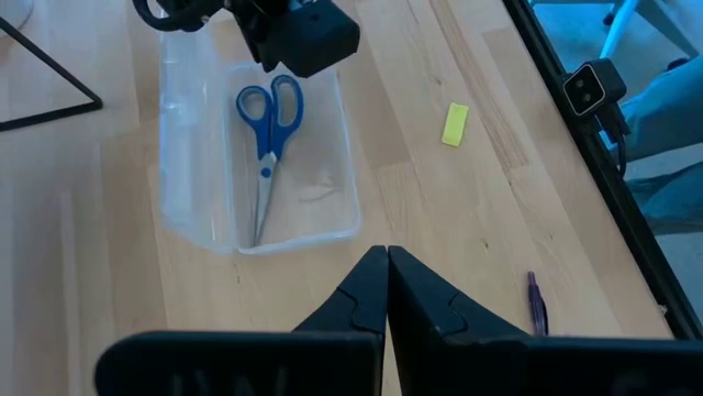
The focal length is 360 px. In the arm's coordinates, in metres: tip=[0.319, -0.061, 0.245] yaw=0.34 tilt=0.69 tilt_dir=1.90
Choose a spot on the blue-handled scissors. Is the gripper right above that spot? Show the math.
Blue-handled scissors: pixel (266, 139)
Spot straight below the gripper: (365, 309)
Error right in the picture ≈ -0.108 m
Error up in the picture ≈ 0.183 m
Picture right, in the arm's axes = (cos(yaw), sin(yaw)) = (cos(0.34), sin(0.34)) = (0.943, 0.333)
Picture up, in the arm's axes = (-sin(yaw), cos(yaw)) = (-0.333, 0.943)
Move = error right × picture right + error up × picture up = -0.108 × (0.943, 0.333) + 0.183 × (-0.333, 0.943) = (-0.163, 0.137) m
New position = tip + move = (0.319, -0.061) + (-0.163, 0.137) = (0.156, 0.076) m
Length of the move = √((-0.163)² + 0.137²) = 0.213 m
Lined up (within 0.02 m)? 0.213 ≥ 0.02, so no
